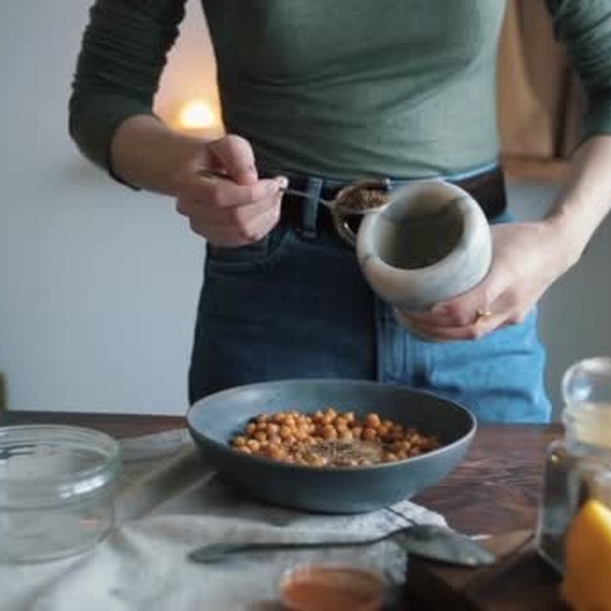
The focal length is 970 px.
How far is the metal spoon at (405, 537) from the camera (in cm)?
69.6
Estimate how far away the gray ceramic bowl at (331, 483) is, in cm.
82.2
